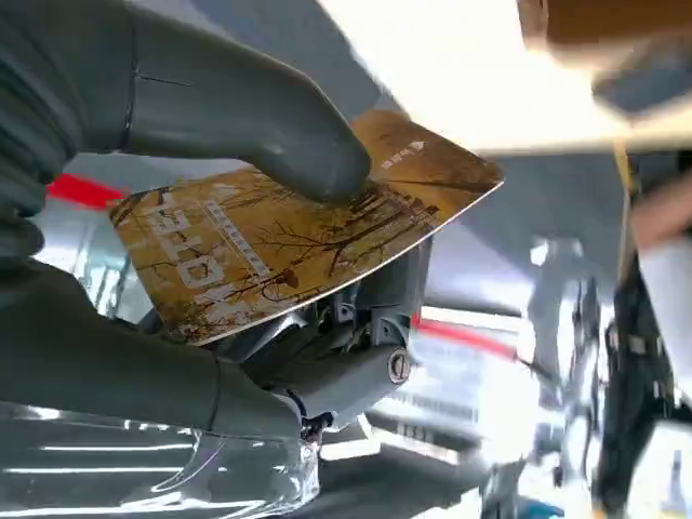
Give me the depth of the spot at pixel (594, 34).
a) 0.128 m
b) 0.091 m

a)

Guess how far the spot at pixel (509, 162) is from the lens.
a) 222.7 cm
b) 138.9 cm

a)

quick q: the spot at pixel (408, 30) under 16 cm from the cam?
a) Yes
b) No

b)

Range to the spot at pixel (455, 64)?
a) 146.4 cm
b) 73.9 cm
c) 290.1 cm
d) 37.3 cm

d)

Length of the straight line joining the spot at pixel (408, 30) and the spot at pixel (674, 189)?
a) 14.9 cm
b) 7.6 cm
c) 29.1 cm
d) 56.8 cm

d)

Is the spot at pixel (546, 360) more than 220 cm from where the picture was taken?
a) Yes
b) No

a)

